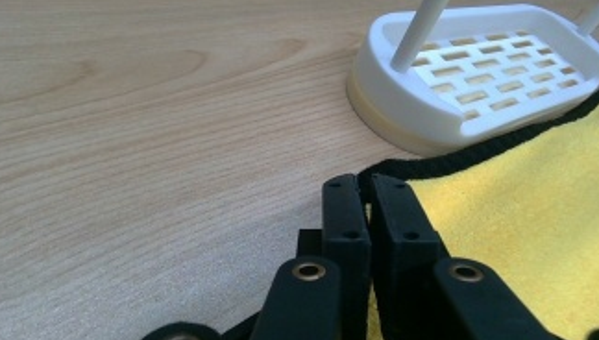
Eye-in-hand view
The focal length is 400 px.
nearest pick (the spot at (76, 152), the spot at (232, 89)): the spot at (76, 152)
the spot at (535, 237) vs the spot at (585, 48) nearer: the spot at (535, 237)
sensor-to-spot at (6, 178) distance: 11.8 cm
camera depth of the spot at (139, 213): 12.0 cm
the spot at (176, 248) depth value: 11.6 cm
